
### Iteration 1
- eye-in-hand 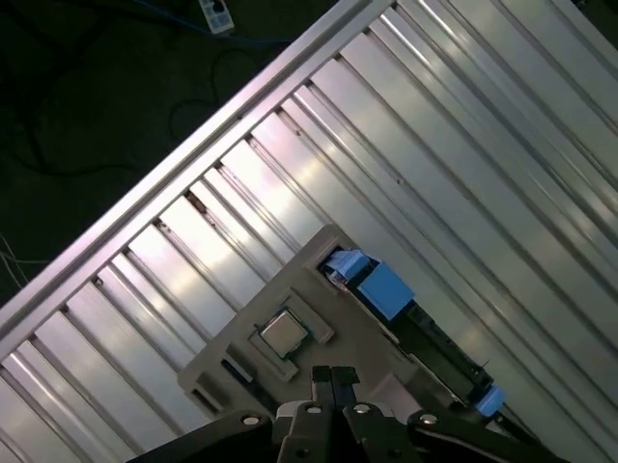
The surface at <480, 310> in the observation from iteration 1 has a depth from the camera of 37.2 cm.

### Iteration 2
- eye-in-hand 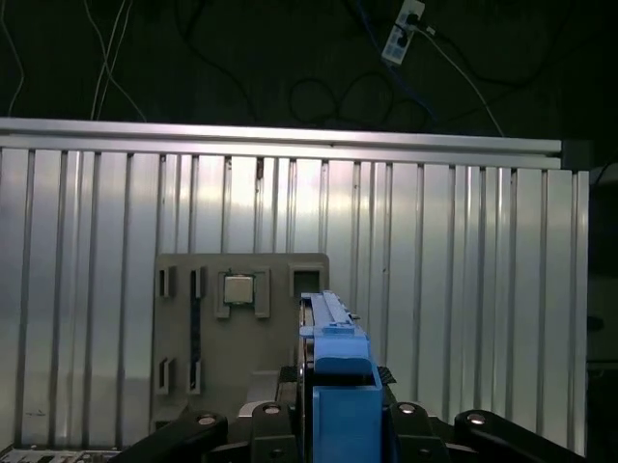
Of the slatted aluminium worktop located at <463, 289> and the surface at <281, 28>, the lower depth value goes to the slatted aluminium worktop located at <463, 289>.

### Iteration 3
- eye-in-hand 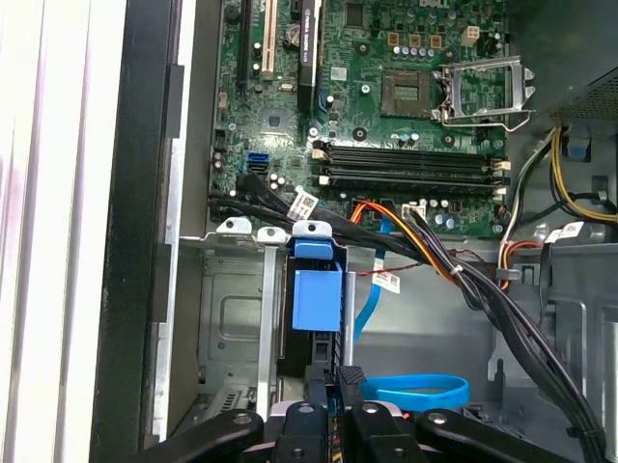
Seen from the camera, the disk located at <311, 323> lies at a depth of 16.6 cm.

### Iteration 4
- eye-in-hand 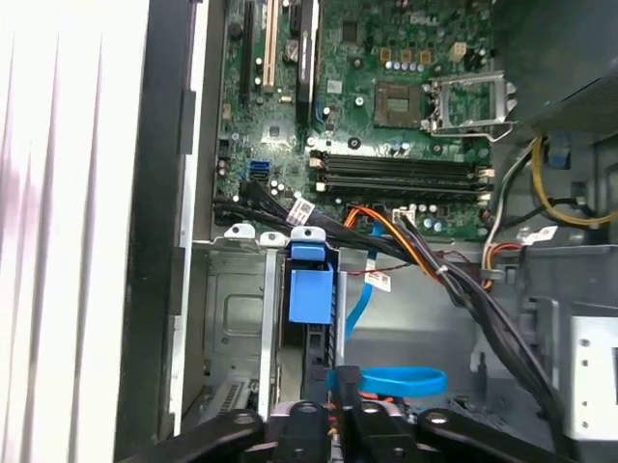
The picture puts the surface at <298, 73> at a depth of 27.5 cm.
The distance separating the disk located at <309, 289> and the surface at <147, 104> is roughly 11.7 cm.
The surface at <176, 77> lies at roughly 17.9 cm from the camera.
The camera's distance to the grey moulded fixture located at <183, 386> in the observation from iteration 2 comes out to 45.4 cm.
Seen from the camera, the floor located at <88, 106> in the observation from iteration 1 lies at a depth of 119.8 cm.
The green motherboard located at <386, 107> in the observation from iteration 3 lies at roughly 31.9 cm from the camera.
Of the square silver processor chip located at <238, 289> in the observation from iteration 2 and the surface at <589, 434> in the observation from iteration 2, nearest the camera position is the square silver processor chip located at <238, 289> in the observation from iteration 2.
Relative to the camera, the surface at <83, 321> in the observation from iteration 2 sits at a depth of 46.0 cm.
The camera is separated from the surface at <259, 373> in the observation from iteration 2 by 45.6 cm.
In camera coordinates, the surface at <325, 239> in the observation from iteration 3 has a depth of 17.0 cm.
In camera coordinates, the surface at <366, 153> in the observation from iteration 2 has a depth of 47.5 cm.
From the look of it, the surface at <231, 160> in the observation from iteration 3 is 31.1 cm from the camera.
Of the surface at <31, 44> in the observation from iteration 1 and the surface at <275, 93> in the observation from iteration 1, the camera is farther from the surface at <31, 44> in the observation from iteration 1.
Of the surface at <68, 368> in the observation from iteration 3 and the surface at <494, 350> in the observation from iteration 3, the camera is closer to the surface at <494, 350> in the observation from iteration 3.
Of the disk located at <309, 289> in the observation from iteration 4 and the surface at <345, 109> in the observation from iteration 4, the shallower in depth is the disk located at <309, 289> in the observation from iteration 4.
